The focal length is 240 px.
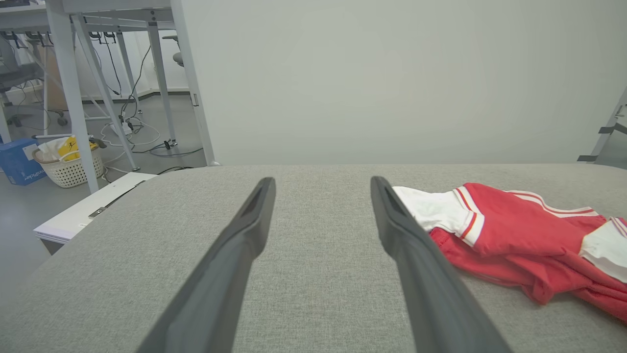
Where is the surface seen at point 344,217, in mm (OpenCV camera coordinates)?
(43, 67, 320)

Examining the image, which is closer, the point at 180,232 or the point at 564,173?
the point at 180,232

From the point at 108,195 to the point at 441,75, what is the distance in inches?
40.21

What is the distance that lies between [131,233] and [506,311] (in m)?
0.435

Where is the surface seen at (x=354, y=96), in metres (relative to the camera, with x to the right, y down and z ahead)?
(0.113, -0.192, 0.636)

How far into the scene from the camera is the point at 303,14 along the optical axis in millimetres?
550

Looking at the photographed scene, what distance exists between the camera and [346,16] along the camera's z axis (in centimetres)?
54.8

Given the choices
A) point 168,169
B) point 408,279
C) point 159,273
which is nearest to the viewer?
point 408,279

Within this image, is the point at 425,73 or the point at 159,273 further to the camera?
the point at 425,73

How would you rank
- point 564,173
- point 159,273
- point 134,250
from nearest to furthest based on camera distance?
point 159,273 → point 134,250 → point 564,173

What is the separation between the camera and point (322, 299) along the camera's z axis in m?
0.224

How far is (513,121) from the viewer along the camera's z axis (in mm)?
644

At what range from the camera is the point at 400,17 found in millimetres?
542

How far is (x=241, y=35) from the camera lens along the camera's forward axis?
1.900 ft

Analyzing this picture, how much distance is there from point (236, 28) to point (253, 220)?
2.064ft

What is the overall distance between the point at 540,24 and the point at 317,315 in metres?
0.776

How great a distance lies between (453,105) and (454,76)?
0.249ft

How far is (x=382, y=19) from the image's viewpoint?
54.7cm

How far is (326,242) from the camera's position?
282mm

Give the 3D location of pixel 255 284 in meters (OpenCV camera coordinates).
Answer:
(-0.057, 0.117, 0.238)

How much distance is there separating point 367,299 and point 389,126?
53.4 cm

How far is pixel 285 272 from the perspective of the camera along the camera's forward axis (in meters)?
0.249
